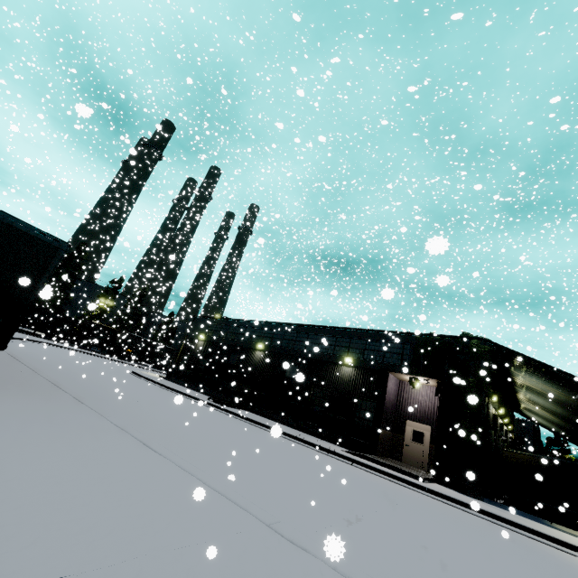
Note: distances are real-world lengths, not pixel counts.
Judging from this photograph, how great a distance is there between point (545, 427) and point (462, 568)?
113ft

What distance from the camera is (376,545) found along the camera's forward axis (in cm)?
528

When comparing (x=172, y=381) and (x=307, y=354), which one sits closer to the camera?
(x=307, y=354)

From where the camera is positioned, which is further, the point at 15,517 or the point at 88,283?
the point at 88,283

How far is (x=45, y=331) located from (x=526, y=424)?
81491 mm

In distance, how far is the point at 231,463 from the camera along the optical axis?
25.3ft

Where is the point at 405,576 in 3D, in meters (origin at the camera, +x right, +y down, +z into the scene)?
(1.78, 4.39, 4.41)

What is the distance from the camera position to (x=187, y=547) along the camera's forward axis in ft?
9.72

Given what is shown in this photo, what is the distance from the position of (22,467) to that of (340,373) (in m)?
18.9

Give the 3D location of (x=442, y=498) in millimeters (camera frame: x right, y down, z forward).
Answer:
(6373, 8653, 11961)

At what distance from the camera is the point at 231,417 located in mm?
18500

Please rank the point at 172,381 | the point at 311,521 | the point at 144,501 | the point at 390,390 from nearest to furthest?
the point at 144,501
the point at 311,521
the point at 390,390
the point at 172,381

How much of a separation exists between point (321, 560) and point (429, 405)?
1752 cm

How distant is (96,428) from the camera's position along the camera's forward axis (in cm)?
611

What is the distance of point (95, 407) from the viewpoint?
26.0 ft

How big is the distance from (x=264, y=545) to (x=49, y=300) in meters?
69.9

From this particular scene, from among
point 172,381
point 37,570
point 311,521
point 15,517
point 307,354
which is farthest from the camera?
point 172,381

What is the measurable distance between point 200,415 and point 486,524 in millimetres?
12573

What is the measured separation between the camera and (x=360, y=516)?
669 cm

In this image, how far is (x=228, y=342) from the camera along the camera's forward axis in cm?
2952

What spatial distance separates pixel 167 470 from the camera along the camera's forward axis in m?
4.96

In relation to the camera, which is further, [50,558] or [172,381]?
[172,381]

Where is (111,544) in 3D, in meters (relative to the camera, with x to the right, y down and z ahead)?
(-1.63, 2.34, 2.65)
